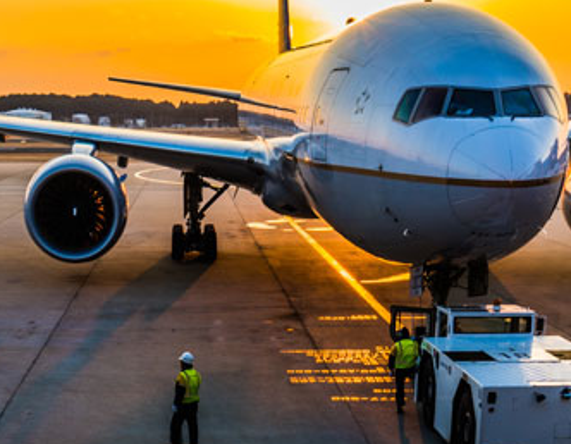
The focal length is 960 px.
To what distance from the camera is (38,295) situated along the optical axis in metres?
22.3

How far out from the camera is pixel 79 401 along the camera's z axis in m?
14.1

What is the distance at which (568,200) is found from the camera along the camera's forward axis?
757 inches

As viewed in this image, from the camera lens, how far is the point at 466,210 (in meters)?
12.9

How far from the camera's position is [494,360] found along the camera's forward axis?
12.2 meters

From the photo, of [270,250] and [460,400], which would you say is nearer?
[460,400]

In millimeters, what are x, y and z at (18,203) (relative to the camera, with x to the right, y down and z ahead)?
(-11353, -770, 42609)

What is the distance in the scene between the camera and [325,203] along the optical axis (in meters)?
17.1

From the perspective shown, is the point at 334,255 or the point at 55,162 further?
the point at 334,255

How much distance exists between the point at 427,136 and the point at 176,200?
33.0m

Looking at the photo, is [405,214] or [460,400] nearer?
[460,400]

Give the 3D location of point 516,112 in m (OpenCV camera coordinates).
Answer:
(3.23, -1.53, 13.27)

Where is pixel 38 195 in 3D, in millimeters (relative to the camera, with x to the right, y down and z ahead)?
(-5313, -577, 21567)

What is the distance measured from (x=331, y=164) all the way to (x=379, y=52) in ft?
6.78

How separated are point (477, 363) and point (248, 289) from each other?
11256mm

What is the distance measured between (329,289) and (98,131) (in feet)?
23.7

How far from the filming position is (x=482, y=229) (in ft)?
43.4

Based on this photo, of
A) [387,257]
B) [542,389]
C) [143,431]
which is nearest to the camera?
[542,389]

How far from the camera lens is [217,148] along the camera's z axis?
2320cm

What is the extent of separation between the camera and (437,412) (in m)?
12.4

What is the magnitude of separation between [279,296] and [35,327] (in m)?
5.44

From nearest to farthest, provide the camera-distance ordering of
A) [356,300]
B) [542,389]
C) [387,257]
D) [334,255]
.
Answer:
[542,389] < [387,257] < [356,300] < [334,255]

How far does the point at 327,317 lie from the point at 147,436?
761 cm
